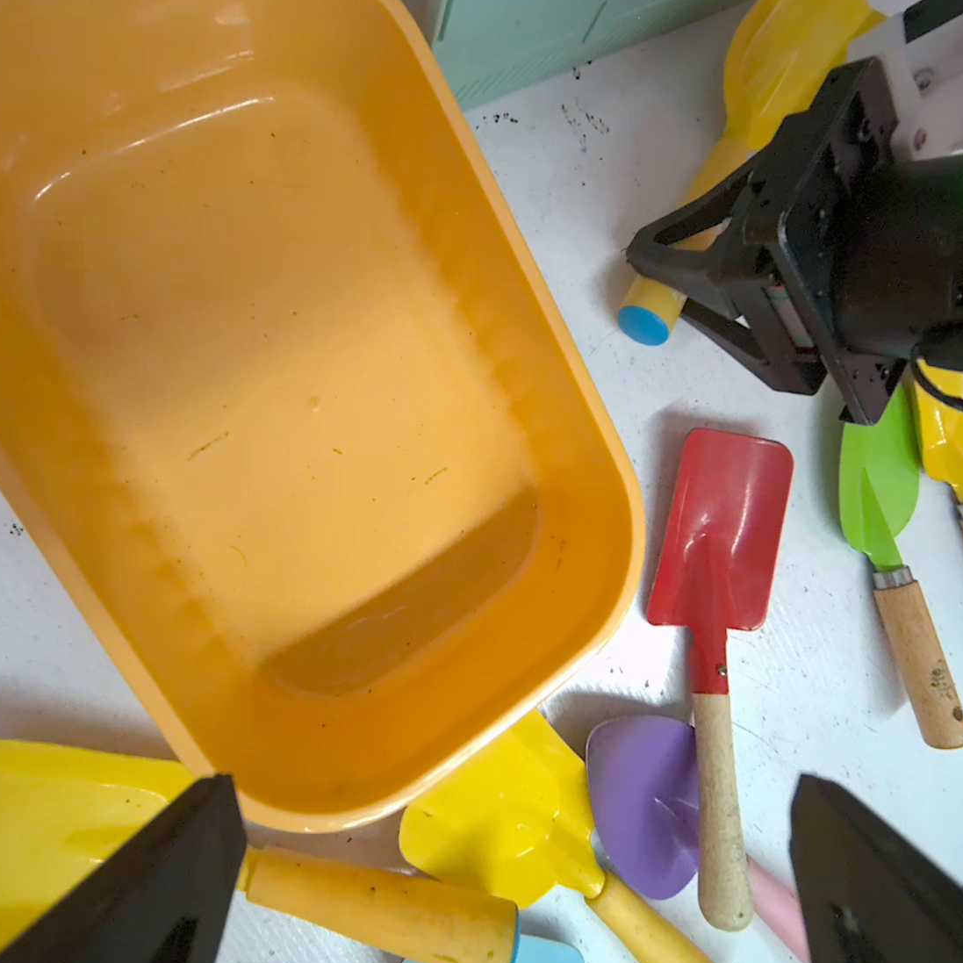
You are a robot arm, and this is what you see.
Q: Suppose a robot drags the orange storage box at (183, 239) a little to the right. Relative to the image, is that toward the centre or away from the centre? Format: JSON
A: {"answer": "toward the centre"}
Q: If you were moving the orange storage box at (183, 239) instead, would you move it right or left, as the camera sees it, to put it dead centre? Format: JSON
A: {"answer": "right"}
